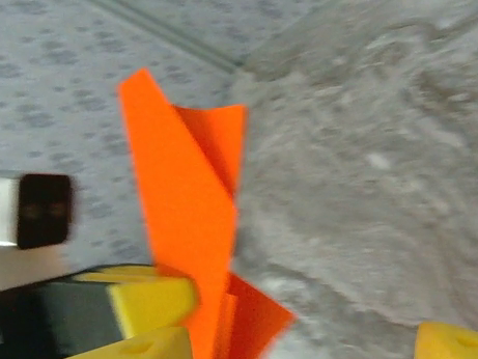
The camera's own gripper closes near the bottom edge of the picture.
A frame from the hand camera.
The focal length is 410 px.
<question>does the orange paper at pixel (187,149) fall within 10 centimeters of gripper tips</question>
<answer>no</answer>
